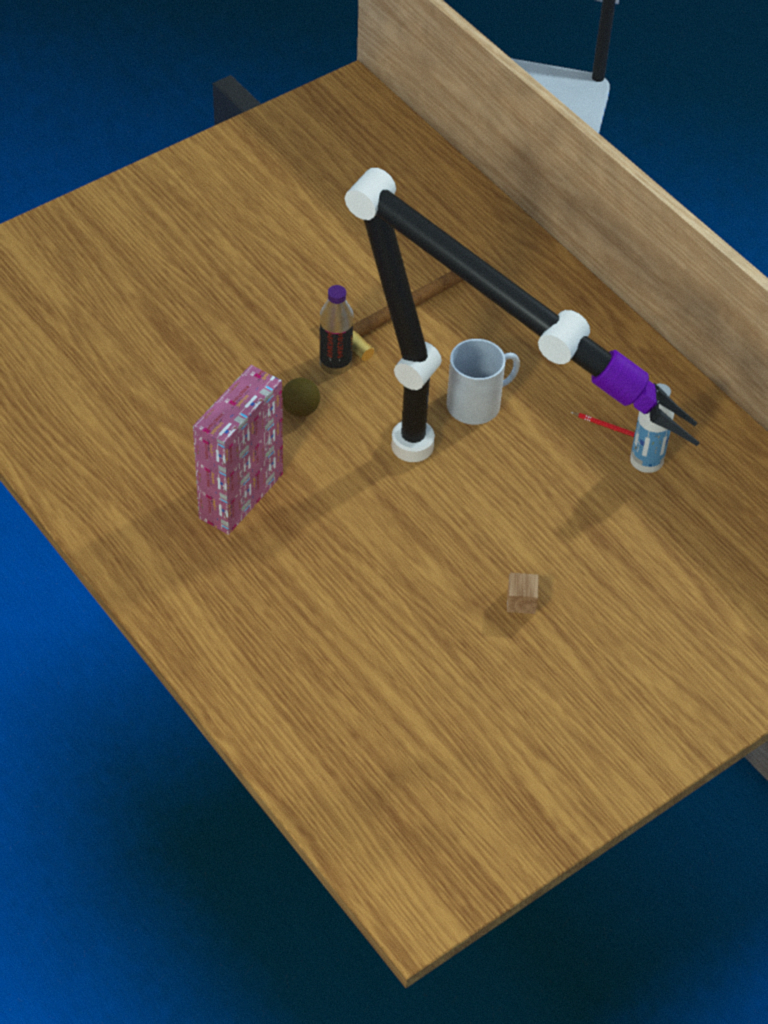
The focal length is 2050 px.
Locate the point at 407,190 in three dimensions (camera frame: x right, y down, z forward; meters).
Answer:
(0.043, -0.584, 3.712)

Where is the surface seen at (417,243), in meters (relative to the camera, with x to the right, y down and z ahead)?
(0.048, -0.385, 2.932)

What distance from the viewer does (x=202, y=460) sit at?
310.7cm

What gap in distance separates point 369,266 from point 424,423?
0.439 m

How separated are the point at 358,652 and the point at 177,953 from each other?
90.0 cm

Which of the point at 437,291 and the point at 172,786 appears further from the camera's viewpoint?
the point at 172,786

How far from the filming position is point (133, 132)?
502.8 centimetres

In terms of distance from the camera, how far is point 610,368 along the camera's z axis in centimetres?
286.7

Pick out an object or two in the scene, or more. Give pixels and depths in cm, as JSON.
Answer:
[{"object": "block", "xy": [522, 593], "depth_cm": 310.9}, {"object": "mug", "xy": [477, 380], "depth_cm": 328.7}]

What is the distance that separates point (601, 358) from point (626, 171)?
622mm

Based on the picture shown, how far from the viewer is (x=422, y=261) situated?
3602mm

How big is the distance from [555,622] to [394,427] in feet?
1.432

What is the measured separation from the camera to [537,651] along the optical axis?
10.162 feet

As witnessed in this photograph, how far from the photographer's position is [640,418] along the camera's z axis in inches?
127.69

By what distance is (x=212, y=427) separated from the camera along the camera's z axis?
305.3cm

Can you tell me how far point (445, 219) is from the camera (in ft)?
12.037

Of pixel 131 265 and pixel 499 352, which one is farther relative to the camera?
pixel 131 265
